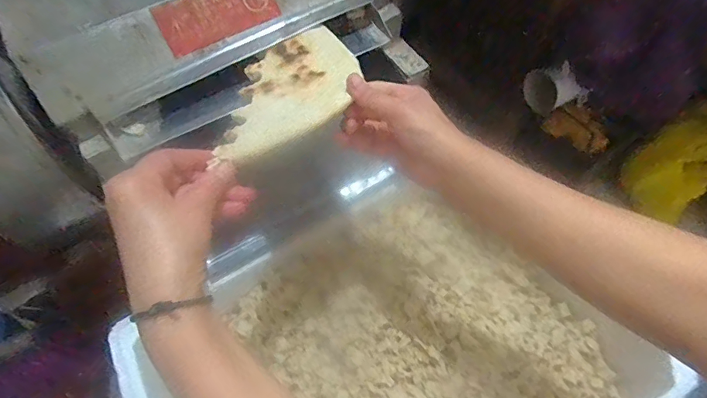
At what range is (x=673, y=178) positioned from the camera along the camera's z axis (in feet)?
2.878

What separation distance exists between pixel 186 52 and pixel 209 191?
180mm

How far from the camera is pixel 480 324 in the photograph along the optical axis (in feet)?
1.963

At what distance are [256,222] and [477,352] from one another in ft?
1.091

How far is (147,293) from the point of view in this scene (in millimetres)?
281

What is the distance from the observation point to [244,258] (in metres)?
0.591

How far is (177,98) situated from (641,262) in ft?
1.397

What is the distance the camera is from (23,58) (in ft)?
1.255

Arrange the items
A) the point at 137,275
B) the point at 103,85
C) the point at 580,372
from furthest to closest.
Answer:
the point at 580,372
the point at 103,85
the point at 137,275

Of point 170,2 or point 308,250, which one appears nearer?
point 170,2

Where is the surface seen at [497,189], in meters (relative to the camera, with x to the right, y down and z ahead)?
(0.119, -0.007, 0.369)

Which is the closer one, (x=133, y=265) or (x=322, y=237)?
(x=133, y=265)

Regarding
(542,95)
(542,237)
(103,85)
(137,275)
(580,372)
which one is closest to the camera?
(137,275)

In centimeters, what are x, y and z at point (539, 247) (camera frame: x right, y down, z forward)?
(15.1, 4.0, 36.1)

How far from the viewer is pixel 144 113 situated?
431 mm

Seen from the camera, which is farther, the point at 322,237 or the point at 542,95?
the point at 542,95

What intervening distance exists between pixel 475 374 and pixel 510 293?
0.144 meters

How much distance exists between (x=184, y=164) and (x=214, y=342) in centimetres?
14.0

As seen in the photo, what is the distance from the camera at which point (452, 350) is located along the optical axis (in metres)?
0.579

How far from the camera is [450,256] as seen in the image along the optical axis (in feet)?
2.128

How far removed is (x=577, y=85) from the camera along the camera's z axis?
0.758m

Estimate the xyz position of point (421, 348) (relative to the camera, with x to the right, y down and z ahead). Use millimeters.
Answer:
(88, 194, 579)

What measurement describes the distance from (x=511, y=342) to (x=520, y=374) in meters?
0.038
